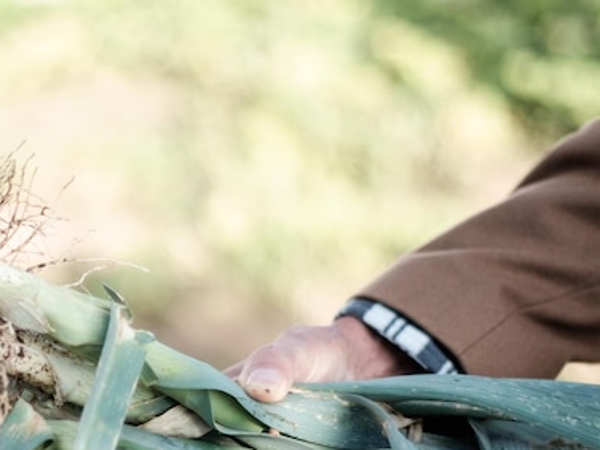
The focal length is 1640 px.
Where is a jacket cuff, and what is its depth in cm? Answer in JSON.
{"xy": [402, 335], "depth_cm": 93.8}
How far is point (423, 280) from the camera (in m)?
0.940
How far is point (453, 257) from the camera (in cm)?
94.3
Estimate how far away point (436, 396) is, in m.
0.783
